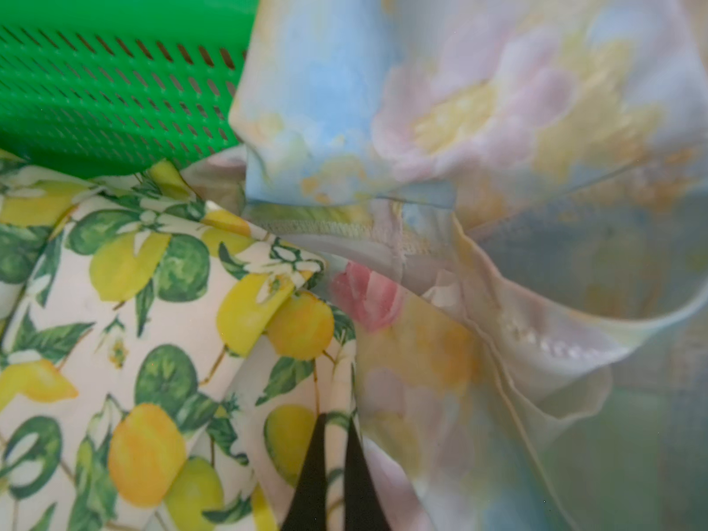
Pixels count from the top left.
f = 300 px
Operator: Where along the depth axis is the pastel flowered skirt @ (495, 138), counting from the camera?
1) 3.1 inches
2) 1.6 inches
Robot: 1) 3.1 inches
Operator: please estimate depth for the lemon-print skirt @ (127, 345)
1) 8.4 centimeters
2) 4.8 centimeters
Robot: 1) 8.4 centimeters
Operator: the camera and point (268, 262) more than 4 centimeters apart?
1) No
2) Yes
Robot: 2) Yes
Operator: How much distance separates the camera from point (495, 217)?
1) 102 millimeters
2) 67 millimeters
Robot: 1) 102 millimeters
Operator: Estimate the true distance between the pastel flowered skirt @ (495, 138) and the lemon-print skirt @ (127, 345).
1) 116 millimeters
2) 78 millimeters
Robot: 1) 116 millimeters
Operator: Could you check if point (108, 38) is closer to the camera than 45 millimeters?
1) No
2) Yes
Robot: 1) No
